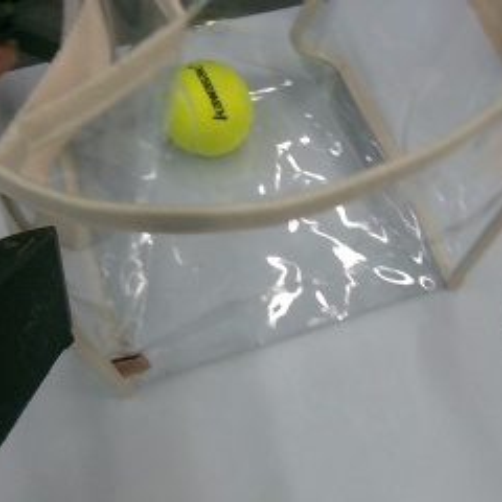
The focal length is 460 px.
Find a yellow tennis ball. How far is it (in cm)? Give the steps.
Position in the image: (212, 109)
Edges: (210, 61), (210, 155)
Size in pixels = 155 − 61 = 94 px
Actual size ≈ 6.7 cm
Distance from the camera = focal length × actual size / size in pixels = 460 × 6.7 / 94 = 32.8 cm
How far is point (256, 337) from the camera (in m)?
0.319
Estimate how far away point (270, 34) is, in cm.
40.5
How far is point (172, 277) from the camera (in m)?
0.334
